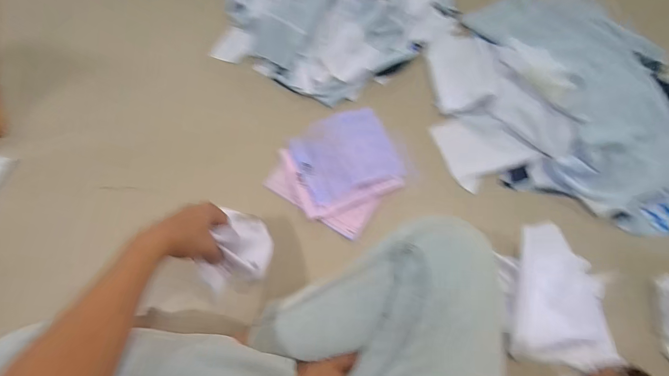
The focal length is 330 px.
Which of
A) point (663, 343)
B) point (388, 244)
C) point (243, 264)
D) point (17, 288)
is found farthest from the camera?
point (17, 288)

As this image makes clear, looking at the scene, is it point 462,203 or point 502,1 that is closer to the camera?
point 462,203

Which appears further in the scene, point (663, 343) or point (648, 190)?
point (648, 190)

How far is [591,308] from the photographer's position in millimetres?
526

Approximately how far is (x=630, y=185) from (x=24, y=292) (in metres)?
1.257

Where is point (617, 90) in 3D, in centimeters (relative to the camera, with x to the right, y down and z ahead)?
(49.7, -17.1, 57.5)

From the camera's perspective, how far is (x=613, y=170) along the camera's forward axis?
1.929 ft

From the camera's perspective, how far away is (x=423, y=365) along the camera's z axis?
0.362 metres

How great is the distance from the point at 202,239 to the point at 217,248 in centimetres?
4.0

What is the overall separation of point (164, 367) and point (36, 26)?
897 millimetres

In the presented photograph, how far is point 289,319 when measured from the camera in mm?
467

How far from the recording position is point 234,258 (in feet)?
1.562

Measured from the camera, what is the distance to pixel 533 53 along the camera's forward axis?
0.630m

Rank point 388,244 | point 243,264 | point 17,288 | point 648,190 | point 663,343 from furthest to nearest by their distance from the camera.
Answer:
point 17,288, point 648,190, point 663,343, point 243,264, point 388,244

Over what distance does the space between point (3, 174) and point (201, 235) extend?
52.1 cm

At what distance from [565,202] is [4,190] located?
1.066 m

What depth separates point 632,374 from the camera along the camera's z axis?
485 millimetres

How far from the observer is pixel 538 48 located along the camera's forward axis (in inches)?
25.28

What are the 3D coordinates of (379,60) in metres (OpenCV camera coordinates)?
(0.096, -0.268, 0.690)

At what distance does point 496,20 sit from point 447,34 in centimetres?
11.9

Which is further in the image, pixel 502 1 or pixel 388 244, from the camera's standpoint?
pixel 502 1

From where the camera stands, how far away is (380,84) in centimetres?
69.1

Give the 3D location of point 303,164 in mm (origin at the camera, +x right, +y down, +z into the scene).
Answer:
(-59, -44, 631)
